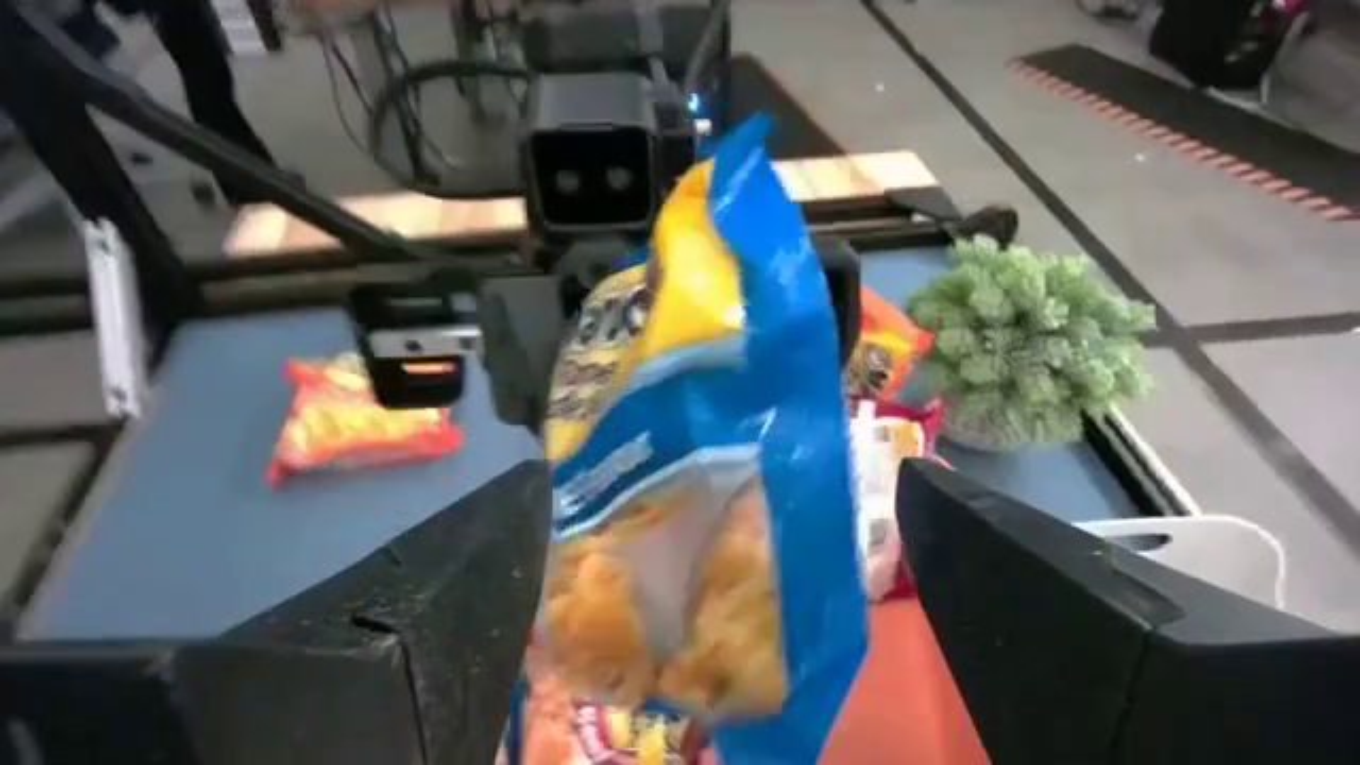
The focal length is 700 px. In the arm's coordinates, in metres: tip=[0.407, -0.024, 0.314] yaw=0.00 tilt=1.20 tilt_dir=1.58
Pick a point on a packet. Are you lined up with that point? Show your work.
Packet: at (702, 511)
Where the gripper would land if lowered vertically: (741, 496)
Gap right in the image: about -0.006 m
Gap up in the image: about -0.001 m
Image right, in the arm's axes = (cos(yaw), sin(yaw)) = (cos(0.00), sin(0.00)) = (1.000, 0.000)
Image up, in the arm's axes = (-sin(yaw), cos(yaw)) = (0.000, 1.000)
Move = gap right * image right + gap up * image up = -0.006 * (1.000, 0.000) + (-0.001) * (0.000, 1.000) = (-0.006, -0.001) m
New position = tip + move = (0.407, -0.024) + (-0.006, -0.001) = (0.401, -0.025) m
Distance to move = sqrt((-0.006)^2 + (-0.001)^2) = 0.006 m
Lined up (within 0.02 m)? 0.006 < 0.02, so yes
